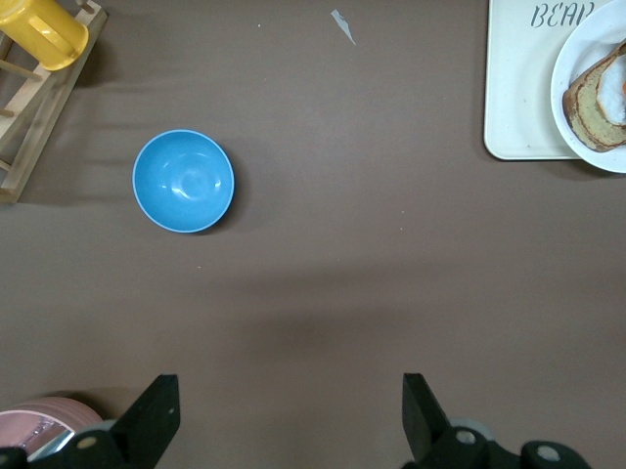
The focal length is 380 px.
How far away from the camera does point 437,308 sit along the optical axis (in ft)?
1.86

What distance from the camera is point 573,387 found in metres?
0.57

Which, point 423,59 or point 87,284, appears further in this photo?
point 87,284

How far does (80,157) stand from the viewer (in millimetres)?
548

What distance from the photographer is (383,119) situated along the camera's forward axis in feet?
1.76

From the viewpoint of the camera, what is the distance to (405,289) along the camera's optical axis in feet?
1.85

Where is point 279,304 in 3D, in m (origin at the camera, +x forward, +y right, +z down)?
(0.569, -0.055, 0.098)

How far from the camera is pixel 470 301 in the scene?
564mm

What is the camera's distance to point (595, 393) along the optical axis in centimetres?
57.6

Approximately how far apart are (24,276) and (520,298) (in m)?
0.75

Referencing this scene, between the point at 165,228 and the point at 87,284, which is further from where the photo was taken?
the point at 87,284

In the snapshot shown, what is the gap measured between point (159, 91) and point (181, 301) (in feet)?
1.01

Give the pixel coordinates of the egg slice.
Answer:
[613, 93]

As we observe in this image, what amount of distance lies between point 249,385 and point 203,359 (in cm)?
8.2

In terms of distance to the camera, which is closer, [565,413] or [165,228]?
[165,228]

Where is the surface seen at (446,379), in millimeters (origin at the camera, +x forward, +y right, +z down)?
(578, 200, 216)

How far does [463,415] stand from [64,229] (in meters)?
0.67

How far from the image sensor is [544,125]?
1.751 feet
